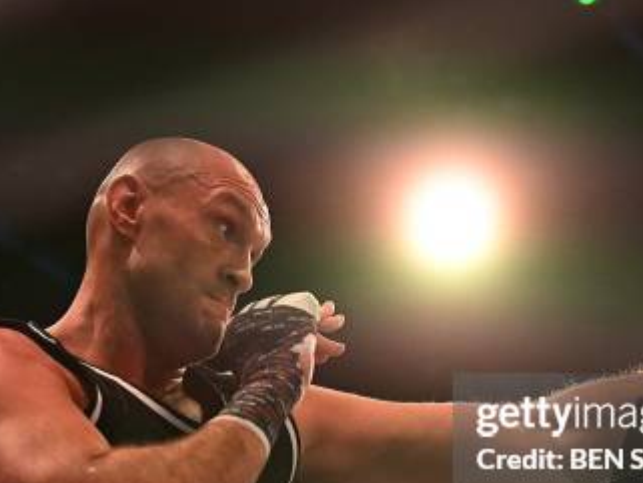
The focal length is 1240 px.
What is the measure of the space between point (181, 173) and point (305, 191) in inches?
133

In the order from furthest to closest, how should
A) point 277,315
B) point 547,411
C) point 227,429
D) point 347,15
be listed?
1. point 347,15
2. point 547,411
3. point 277,315
4. point 227,429

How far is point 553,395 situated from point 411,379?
110 inches

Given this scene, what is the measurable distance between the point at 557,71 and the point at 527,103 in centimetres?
20

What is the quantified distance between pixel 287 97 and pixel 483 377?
158cm

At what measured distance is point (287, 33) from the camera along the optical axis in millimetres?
5652

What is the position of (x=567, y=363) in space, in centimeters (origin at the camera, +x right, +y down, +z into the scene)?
(116, 57, 581)

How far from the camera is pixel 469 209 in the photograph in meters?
5.98

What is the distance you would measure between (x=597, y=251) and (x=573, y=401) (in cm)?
296

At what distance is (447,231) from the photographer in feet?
19.5

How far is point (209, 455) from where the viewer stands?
201 cm

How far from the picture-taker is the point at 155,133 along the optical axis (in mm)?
5646

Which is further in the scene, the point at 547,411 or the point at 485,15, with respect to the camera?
the point at 485,15

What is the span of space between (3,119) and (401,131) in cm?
186

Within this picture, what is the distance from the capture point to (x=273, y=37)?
5.65m

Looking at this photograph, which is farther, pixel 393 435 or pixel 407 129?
pixel 407 129

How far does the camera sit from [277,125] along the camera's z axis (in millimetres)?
5890

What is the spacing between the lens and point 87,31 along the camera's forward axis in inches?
213

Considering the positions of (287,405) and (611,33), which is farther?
(611,33)

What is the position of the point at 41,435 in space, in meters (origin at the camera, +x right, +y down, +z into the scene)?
(-0.43, 0.30, 1.93)

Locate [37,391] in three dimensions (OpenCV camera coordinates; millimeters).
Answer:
(-463, 244, 2023)

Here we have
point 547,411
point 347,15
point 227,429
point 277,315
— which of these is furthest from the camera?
point 347,15

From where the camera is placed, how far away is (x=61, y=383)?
6.94 feet
